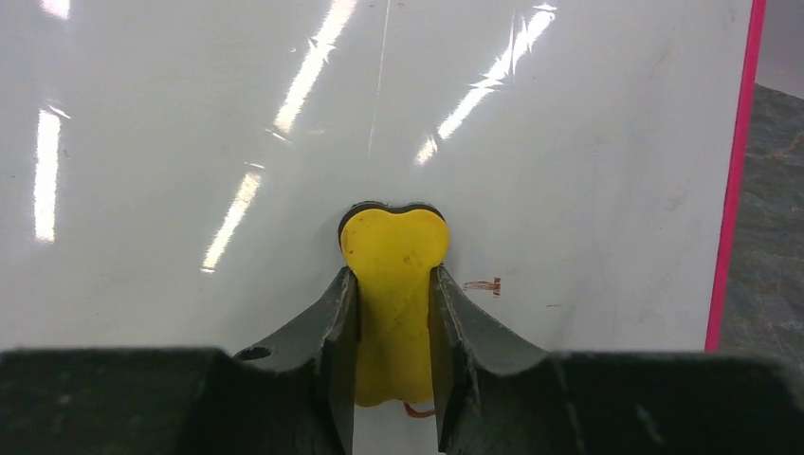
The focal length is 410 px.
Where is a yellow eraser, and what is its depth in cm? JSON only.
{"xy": [393, 275], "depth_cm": 13.5}
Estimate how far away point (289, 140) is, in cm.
14.3
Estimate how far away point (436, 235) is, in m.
0.136
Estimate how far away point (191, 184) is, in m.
0.138
